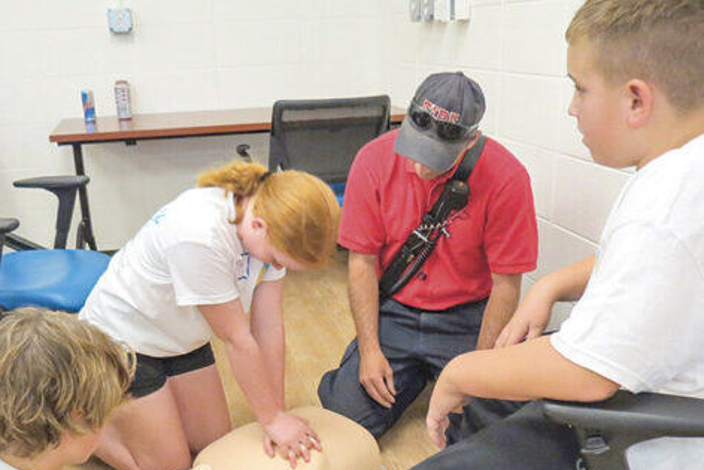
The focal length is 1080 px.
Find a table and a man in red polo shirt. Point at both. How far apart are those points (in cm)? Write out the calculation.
Table: at (155, 130), depth ~ 366.1 cm
Man in red polo shirt: at (452, 267), depth ~ 265.3 cm
Difference across the image ~ 105.2 cm
Depth difference = 366.1 - 265.3 = 100.8 cm
Straight-line distance = sqrt(difference across the image**2 + depth difference**2) = sqrt(105.2**2 + 100.8**2) = 145.7 cm
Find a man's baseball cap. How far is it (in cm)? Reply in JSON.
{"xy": [440, 120], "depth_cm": 236.8}
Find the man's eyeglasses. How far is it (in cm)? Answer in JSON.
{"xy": [439, 126], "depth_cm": 237.8}
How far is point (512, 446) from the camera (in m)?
1.770
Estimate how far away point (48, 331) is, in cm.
175.3
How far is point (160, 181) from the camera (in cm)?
425.8
